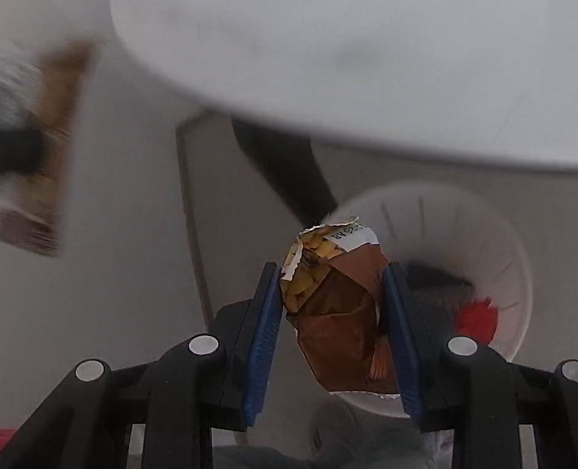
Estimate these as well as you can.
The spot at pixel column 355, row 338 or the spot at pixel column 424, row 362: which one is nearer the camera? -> the spot at pixel column 424, row 362
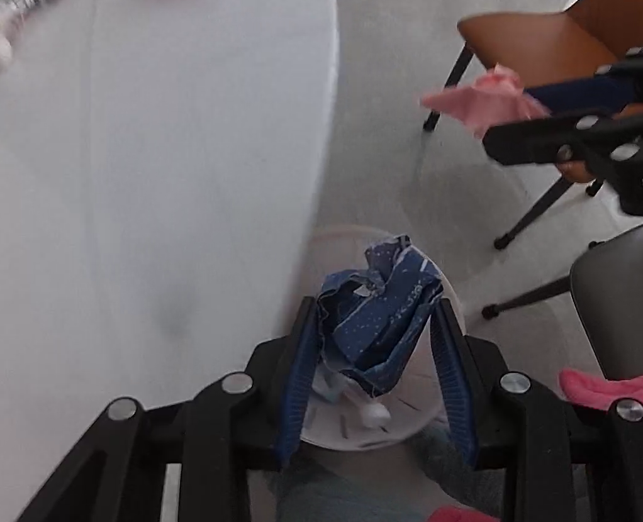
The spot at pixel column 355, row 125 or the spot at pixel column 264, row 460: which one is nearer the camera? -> the spot at pixel column 264, row 460
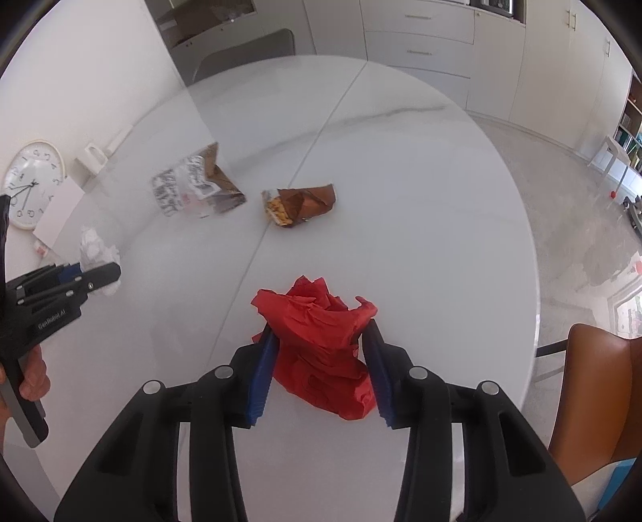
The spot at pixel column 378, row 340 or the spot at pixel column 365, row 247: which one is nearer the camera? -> the spot at pixel column 378, row 340
